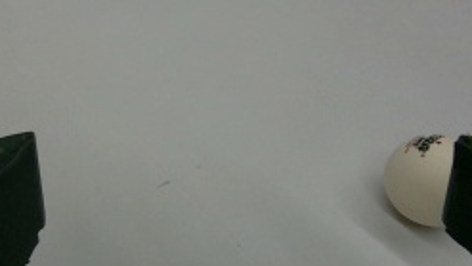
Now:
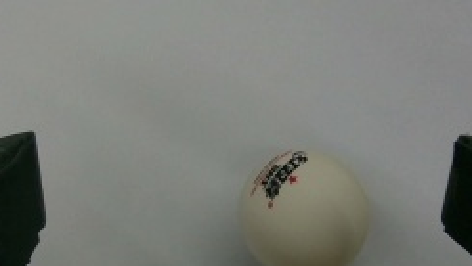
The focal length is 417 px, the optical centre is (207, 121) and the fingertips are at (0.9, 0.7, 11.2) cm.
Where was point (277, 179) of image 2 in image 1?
[426, 142]
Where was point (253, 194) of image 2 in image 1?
[406, 151]
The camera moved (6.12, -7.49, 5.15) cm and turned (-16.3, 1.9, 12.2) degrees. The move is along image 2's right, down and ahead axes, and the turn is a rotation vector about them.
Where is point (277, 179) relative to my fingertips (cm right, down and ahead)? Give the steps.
Match in image 1: (426, 142)
Lens distortion: small
With the camera's turn undone = (426, 142) rotated by (16.3, -1.9, -12.2) degrees = (404, -24)
Parallax in y = -24 - 179 = -203 px
Pixels from centre = -24 - 121 = -145 px
Depth = (focal length * move down - pixels from centre * move ahead) / parallax = (417 * (-7.49) - (-145) * 5.15) / (-203) = (-3123.33 - (-746.75)) / (-203) = -2376.58 / (-203) = 11.7 cm
Right of the camera = (x - centre x) * depth / focal length = (277 - 207) * 11.7 / 417 = 2.0 cm
Down from the camera = (y - centre y) * depth / focal length = (179 - 121) * 11.7 / 417 = 1.6 cm
Offset = (right, down, depth) - fingertips = (2.0, 1.6, 11.7) - (0.9, 0.7, 11.2) = (1.1, 0.9, 0.5) cm
If I closed now, would that point be between the fingertips? maybe
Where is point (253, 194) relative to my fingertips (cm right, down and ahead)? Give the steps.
Match in image 1: (406, 151)
Lens distortion: small
With the camera's turn undone = (406, 151) rotated by (16.3, -1.9, -12.2) degrees = (385, -10)
Parallax in y = -10 - 194 = -204 px
Pixels from centre = -10 - 121 = -131 px
Depth = (focal length * move down - pixels from centre * move ahead) / parallax = (417 * (-7.49) - (-131) * 5.15) / (-204) = (-3123.33 - (-674.65)) / (-204) = -2448.68 / (-204) = 12.0 cm
Right of the camera = (x - centre x) * depth / focal length = (253 - 207) * 12.0 / 417 = 1.3 cm
Down from the camera = (y - centre y) * depth / focal length = (194 - 121) * 12.0 / 417 = 2.1 cm
Offset = (right, down, depth) - fingertips = (1.3, 2.1, 12.0) - (0.9, 0.7, 11.2) = (0.4, 1.4, 0.8) cm
If I closed now, would that point be between the fingertips? maybe
